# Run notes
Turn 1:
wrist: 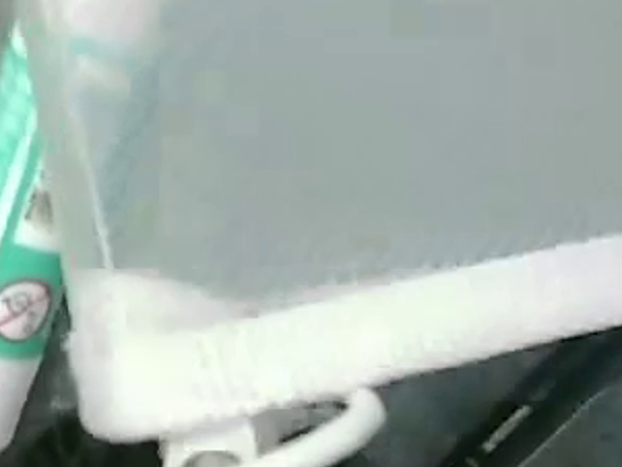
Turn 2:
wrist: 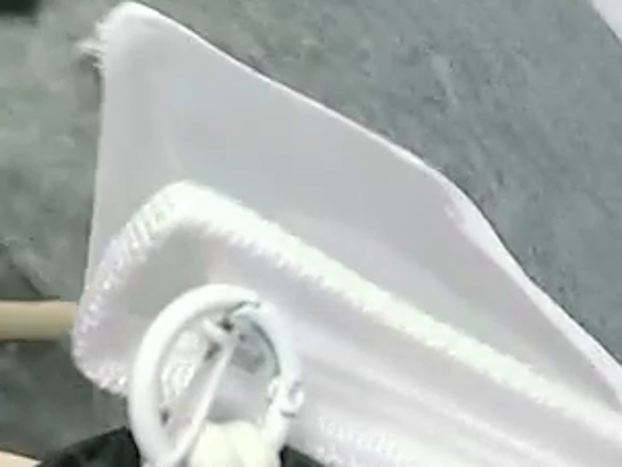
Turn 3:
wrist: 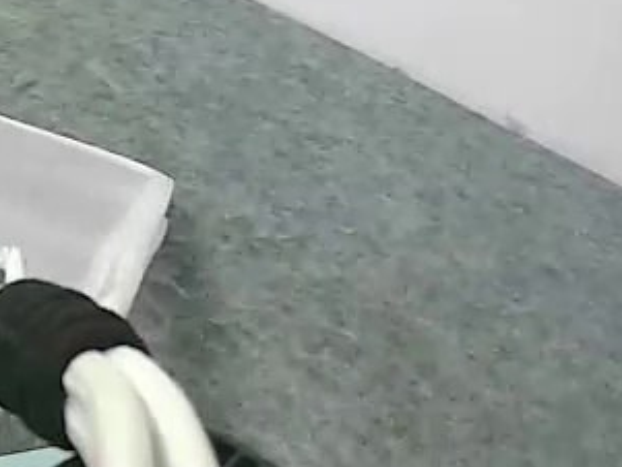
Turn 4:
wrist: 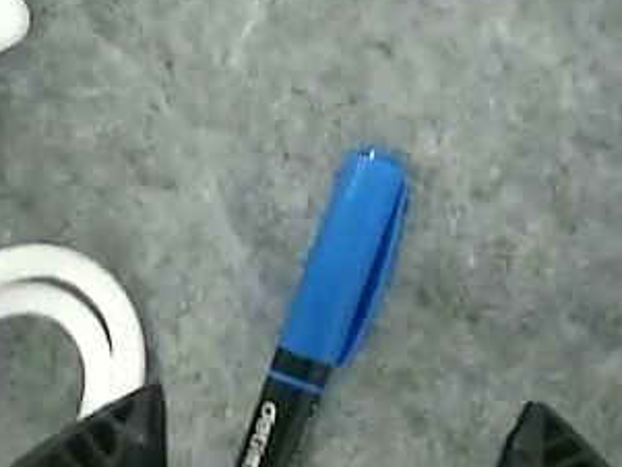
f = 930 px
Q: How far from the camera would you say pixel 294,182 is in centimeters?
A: Somewhere near 18 centimetres.
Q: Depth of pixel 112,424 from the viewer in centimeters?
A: Maybe 12 centimetres.
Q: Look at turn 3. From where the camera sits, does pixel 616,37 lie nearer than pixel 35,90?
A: no
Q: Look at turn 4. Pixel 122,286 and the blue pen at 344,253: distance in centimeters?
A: About 4 centimetres apart.
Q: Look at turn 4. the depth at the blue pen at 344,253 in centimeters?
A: 17 centimetres or so.
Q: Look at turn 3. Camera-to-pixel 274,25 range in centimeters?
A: Maybe 55 centimetres.
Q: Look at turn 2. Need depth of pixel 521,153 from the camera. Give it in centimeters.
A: About 38 centimetres.
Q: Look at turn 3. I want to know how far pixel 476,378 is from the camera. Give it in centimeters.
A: Roughly 40 centimetres.
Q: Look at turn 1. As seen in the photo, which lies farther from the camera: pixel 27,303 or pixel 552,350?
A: Pixel 552,350 is further.
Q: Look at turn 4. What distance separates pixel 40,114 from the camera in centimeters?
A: It's 18 centimetres away.
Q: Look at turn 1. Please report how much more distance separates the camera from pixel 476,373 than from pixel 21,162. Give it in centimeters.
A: Around 3 centimetres, I think.
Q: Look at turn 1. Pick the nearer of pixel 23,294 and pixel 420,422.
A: The closer one is pixel 23,294.
